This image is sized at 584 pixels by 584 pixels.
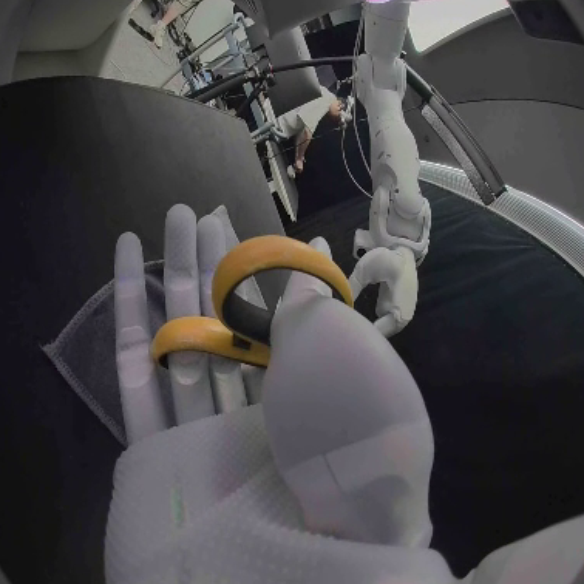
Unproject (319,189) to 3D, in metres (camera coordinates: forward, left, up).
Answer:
(2.390, -0.328, 0.992)

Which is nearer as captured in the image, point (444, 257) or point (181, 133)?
point (181, 133)

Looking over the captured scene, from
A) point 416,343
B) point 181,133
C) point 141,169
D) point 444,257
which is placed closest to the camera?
point 141,169

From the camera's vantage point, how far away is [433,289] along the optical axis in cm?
103.8

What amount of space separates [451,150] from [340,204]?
6.194 feet

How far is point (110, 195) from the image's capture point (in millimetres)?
130

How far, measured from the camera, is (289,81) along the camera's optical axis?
1024 millimetres

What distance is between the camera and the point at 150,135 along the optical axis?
188 mm

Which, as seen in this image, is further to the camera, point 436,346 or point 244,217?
point 436,346

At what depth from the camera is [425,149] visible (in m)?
1.771

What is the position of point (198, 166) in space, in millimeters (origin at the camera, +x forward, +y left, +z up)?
(284, 145, 159)

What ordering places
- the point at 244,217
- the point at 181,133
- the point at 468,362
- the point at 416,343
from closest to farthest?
1. the point at 181,133
2. the point at 244,217
3. the point at 468,362
4. the point at 416,343

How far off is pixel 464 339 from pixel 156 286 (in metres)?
1.118

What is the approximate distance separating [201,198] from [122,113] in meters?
0.145

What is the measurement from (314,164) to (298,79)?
127.0 cm

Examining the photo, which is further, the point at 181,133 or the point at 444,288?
the point at 444,288

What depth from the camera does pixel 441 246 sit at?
1.235 metres

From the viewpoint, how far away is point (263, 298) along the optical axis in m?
0.406

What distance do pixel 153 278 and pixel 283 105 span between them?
1.348 m

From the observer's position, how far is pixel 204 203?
282 mm

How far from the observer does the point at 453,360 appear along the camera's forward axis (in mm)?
739

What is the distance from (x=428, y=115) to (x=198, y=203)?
0.790 meters

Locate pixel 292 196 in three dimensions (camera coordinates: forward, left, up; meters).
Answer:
(1.756, -0.009, 0.667)
